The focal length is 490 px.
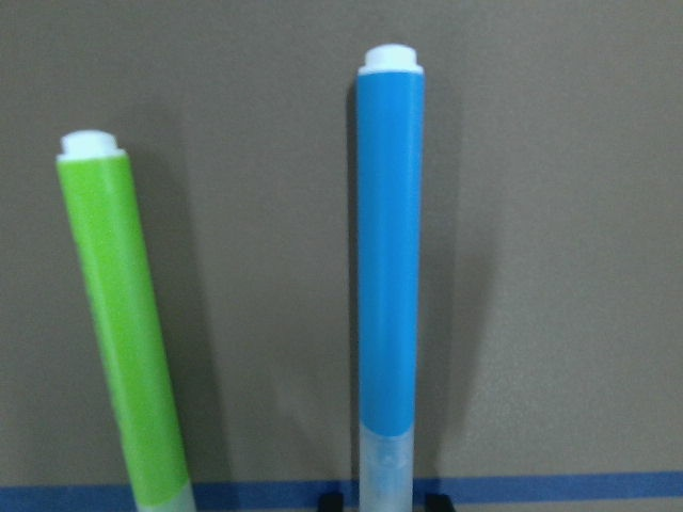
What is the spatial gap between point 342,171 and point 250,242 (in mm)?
31

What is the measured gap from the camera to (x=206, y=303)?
134 mm

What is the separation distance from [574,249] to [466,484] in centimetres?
8.0

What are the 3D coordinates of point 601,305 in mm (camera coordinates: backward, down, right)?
(-142, 15, 75)

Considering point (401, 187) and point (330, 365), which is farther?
point (330, 365)

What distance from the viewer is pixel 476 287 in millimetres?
138

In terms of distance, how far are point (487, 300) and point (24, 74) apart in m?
0.13

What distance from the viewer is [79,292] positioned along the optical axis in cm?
13.2

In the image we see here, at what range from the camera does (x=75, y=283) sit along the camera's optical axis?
0.430 feet

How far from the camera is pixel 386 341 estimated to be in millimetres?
127

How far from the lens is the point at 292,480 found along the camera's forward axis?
5.89 inches

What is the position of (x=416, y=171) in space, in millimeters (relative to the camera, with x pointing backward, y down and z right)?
(-119, -20, 18)

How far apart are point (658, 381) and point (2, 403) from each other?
193 millimetres

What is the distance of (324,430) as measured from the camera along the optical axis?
0.15m

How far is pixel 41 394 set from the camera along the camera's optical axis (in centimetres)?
13.8

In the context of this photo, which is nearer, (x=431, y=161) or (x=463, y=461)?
(x=431, y=161)

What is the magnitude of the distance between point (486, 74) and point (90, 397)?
0.455 feet

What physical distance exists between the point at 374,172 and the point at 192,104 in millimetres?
48

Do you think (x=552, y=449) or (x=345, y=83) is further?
(x=552, y=449)

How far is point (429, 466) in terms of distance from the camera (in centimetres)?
15.2

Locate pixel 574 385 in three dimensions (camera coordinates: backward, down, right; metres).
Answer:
(-0.148, 0.040, 0.070)
